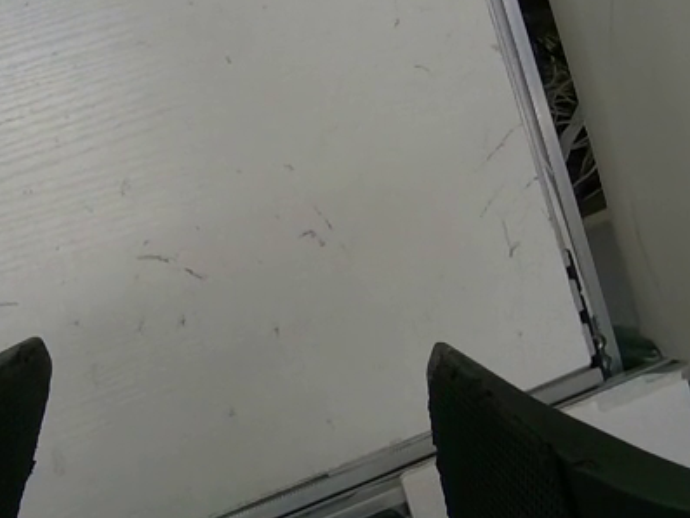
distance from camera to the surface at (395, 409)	15.3 inches.
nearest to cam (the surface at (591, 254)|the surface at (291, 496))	The surface at (291, 496).
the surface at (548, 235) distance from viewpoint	16.6 inches.
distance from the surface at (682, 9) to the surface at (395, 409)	10.5 inches.
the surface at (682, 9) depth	15.5 inches.
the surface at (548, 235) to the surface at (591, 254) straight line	2.8 inches.
